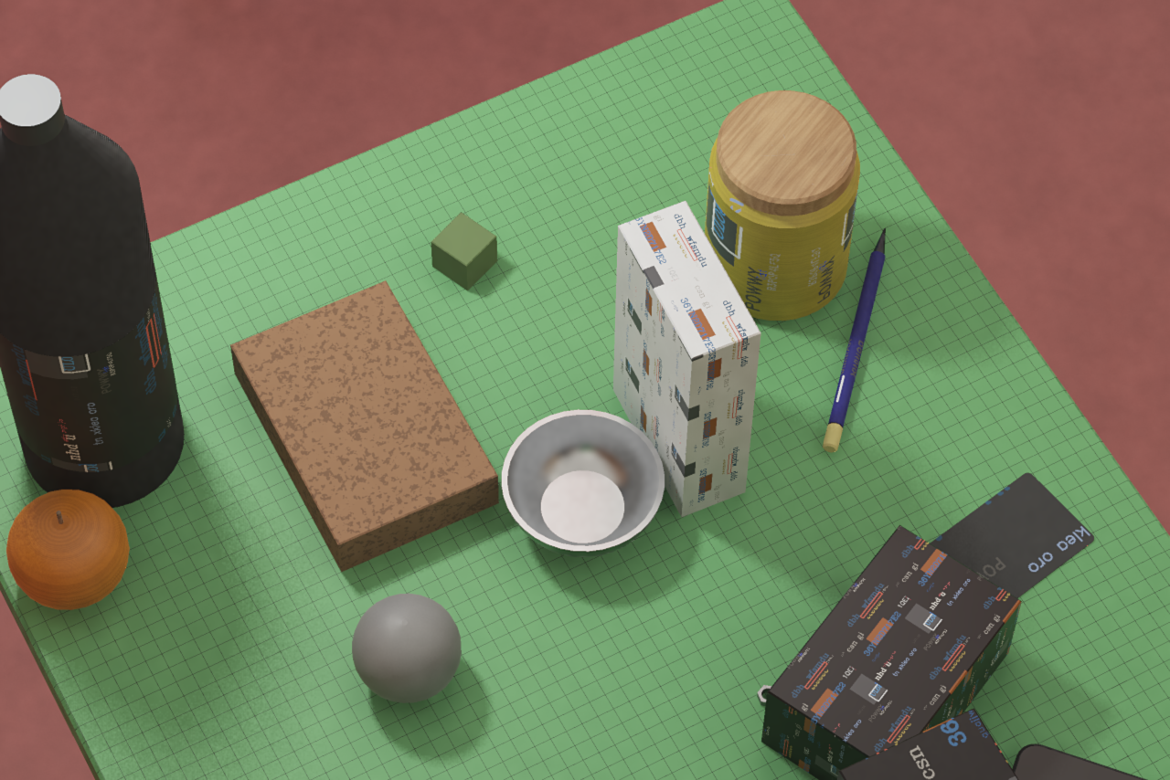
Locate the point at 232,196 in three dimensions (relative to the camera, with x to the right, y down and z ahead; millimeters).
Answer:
(-312, -171, 2994)

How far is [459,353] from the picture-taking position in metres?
1.878

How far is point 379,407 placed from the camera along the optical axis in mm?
1823

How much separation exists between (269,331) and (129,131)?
4.009 feet

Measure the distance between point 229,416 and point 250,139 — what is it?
3.938 ft

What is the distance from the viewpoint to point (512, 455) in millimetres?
1806

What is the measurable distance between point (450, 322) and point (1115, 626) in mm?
403

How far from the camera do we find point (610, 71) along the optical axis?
1981 mm

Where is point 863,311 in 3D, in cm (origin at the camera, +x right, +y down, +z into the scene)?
(15.5, -4.4, 188.4)

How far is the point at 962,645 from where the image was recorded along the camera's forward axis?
5.640 feet

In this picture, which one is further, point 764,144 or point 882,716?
point 764,144

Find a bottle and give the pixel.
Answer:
[80, 306]

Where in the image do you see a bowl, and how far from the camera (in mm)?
[582,482], 1831 mm

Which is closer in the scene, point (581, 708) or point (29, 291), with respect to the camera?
point (29, 291)

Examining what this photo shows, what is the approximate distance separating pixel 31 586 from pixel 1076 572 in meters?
0.552

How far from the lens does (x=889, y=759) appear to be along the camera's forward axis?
5.025 feet

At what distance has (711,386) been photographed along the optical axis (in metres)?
1.719

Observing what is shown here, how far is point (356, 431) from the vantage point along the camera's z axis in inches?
71.45
